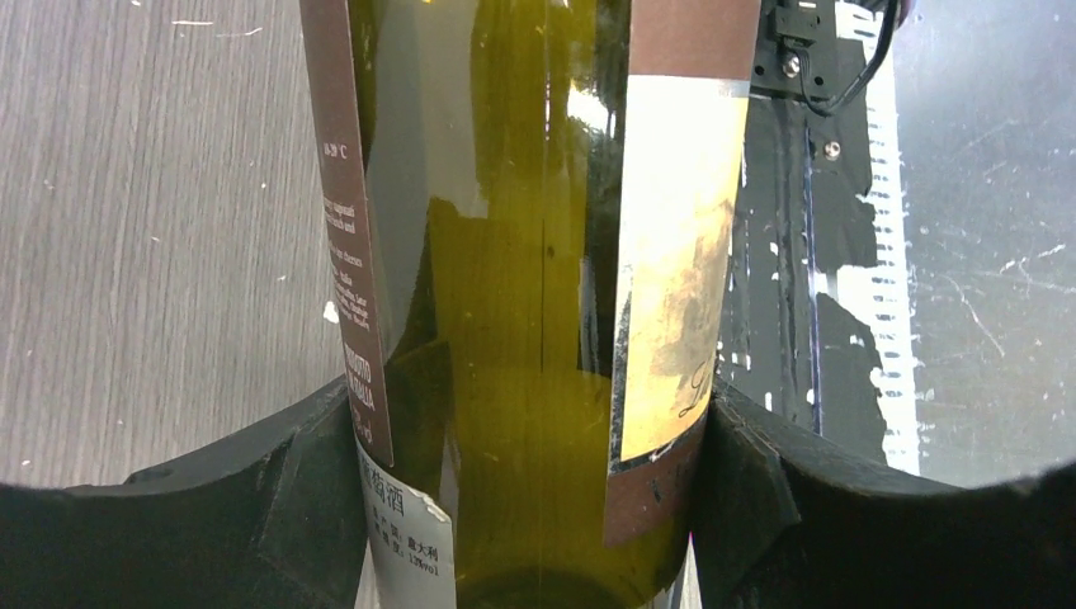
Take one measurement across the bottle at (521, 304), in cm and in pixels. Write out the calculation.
True span ≈ 6.3 cm
Opposite edges: (338, 304), (720, 304)
Span in pixels = 720 - 338 = 382 px
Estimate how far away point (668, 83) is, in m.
0.069
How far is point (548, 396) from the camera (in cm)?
8.0
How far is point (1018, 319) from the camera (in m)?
0.341
